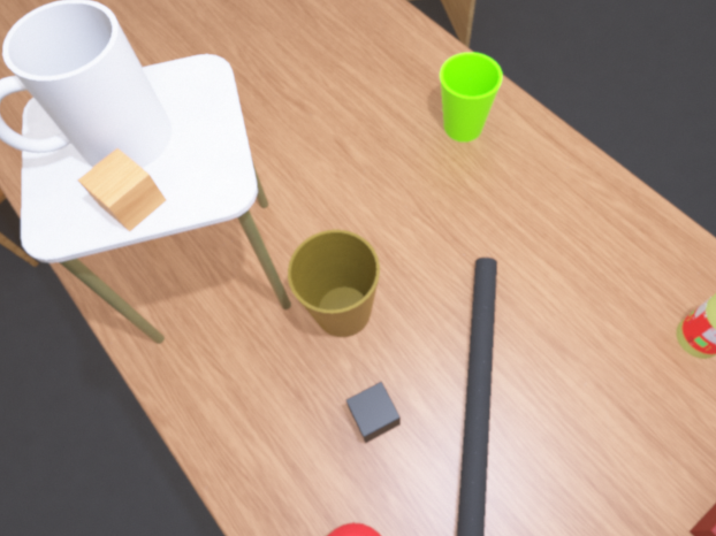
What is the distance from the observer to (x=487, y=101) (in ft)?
2.125

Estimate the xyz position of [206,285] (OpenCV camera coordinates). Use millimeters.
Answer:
(-171, 20, 657)

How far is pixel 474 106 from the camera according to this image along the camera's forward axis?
648 mm

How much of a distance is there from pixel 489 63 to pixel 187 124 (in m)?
0.372

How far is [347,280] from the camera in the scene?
0.627m

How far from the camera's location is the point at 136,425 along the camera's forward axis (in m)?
1.497

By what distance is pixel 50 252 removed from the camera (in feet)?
1.395

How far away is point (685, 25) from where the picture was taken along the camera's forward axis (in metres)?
1.980

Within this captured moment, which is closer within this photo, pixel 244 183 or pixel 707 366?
pixel 244 183

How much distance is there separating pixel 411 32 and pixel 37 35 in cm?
53.9

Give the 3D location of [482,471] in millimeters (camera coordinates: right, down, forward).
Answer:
(116, 188, 530)

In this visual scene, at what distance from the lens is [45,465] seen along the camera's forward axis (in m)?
1.470

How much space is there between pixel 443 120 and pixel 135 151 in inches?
15.97

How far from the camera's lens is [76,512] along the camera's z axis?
1.417m

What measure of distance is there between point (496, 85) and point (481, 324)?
0.274 meters
